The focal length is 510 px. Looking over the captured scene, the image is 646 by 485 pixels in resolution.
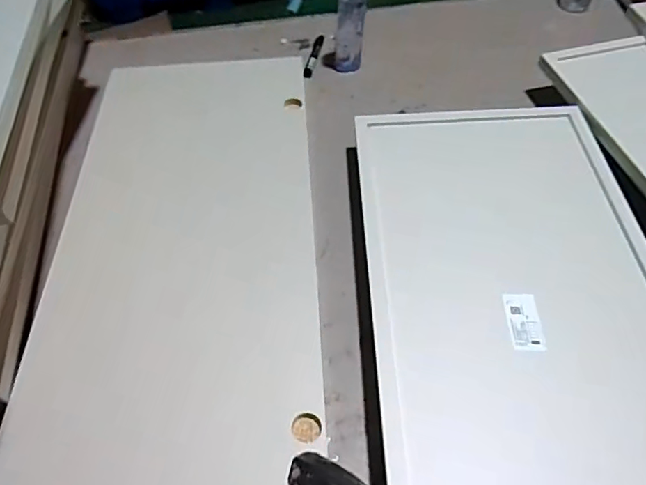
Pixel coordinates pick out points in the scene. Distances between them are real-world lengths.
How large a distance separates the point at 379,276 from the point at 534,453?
1.054 ft

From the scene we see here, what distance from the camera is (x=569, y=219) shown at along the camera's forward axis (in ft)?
2.347

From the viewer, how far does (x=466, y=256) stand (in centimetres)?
77.7

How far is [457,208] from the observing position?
0.784m

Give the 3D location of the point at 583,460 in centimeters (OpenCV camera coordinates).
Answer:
(32.8, 27.5, 63.9)

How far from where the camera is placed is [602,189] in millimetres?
705

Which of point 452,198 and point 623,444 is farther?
point 452,198

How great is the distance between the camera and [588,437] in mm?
640

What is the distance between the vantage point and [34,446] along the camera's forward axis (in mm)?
568

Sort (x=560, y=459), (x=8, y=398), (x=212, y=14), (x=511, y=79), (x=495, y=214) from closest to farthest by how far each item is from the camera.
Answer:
(x=8, y=398)
(x=560, y=459)
(x=495, y=214)
(x=511, y=79)
(x=212, y=14)

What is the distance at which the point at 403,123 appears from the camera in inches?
32.22

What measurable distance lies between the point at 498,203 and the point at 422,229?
12.0cm

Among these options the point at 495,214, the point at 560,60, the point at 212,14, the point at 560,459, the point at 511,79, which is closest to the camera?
the point at 560,459

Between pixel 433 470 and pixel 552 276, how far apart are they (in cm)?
32.8

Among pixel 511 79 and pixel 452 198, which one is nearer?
pixel 452 198

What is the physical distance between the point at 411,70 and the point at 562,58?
26.8cm

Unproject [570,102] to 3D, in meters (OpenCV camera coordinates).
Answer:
(0.403, -0.228, 0.826)

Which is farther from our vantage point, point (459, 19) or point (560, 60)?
point (459, 19)

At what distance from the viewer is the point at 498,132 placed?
31.47 inches

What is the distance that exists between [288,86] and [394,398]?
0.557m

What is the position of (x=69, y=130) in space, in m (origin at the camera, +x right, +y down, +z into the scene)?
(-0.459, -0.202, 0.917)

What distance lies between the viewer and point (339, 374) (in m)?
0.645

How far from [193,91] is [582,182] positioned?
648 millimetres
